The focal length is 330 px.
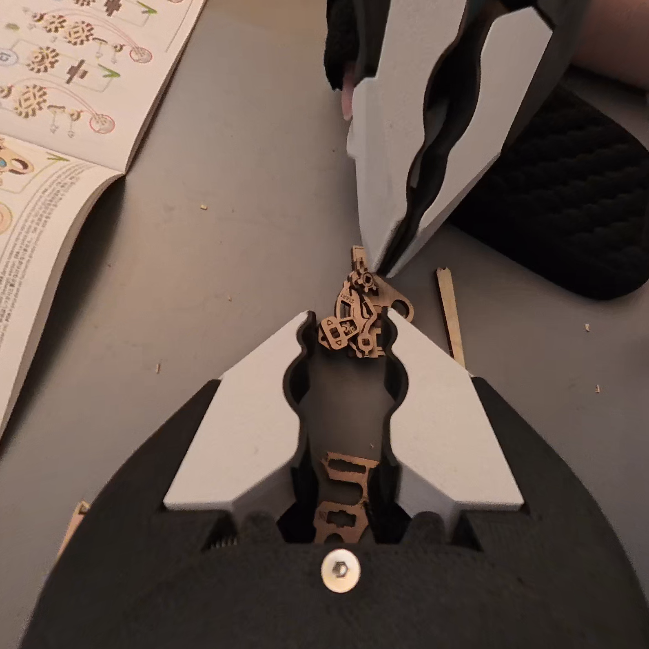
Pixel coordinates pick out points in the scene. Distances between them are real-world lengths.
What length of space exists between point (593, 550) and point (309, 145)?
0.654ft

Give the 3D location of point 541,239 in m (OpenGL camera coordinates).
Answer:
(0.120, 0.047, -0.175)

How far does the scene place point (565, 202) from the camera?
18.3cm

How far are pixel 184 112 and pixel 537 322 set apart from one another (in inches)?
8.66

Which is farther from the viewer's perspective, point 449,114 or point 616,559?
point 449,114

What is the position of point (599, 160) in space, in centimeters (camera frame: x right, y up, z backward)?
(17.2, 10.2, -19.7)

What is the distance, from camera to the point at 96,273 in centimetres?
14.9

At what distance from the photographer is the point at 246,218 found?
0.552 ft

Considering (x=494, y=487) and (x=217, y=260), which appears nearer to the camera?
(x=494, y=487)

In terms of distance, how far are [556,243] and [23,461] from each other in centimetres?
26.0

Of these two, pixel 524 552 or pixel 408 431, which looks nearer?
pixel 524 552

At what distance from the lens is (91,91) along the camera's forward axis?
0.556 ft

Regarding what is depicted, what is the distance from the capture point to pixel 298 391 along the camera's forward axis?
0.347 feet

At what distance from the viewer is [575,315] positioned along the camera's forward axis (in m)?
0.187

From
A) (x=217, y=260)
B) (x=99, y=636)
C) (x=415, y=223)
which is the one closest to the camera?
(x=99, y=636)

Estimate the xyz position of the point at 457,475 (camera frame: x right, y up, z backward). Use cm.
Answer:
(2.8, -3.1, -6.4)

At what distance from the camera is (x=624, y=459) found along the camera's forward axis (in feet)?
0.545

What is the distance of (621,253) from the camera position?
0.179 meters

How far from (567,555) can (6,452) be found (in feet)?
0.567

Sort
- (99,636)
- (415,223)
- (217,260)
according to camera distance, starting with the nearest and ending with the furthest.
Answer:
1. (99,636)
2. (415,223)
3. (217,260)

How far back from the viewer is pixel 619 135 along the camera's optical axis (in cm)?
20.7

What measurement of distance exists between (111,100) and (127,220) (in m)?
0.061
